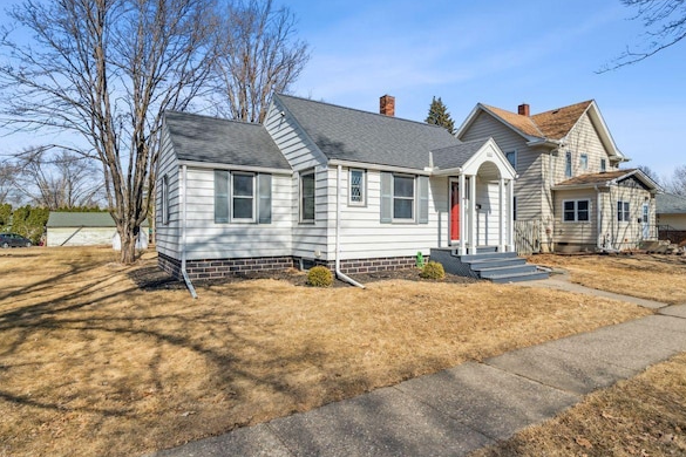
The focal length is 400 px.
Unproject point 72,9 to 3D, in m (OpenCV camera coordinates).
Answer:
(-9.93, -8.03, 14.72)

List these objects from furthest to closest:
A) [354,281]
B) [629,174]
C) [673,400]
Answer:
[629,174], [354,281], [673,400]

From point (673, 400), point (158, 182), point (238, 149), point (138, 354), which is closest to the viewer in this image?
point (673, 400)

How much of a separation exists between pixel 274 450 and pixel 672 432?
3216 mm

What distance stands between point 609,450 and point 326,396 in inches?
94.4

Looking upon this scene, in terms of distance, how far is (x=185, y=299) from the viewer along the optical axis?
8.71 m

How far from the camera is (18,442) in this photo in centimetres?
325

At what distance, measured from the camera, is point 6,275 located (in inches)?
552

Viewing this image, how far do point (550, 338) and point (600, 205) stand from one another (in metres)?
17.2

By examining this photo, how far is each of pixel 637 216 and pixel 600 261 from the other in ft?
28.8

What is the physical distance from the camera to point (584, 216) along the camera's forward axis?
66.6ft

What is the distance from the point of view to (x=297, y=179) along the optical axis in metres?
12.2

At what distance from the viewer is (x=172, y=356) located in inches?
207

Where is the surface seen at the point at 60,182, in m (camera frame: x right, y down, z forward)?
(-43.08, -7.09, 61.57)

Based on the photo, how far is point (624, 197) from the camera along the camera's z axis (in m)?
21.1

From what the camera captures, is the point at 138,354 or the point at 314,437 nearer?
the point at 314,437

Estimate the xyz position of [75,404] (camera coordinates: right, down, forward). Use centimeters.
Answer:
(-259, 171, 393)

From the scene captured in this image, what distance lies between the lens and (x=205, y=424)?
3.44 meters

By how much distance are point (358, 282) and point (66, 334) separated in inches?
239

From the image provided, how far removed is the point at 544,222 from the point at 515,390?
19.1 meters

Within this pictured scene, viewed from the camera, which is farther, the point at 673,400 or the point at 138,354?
the point at 138,354

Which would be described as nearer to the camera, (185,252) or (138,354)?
(138,354)

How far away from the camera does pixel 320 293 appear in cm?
905
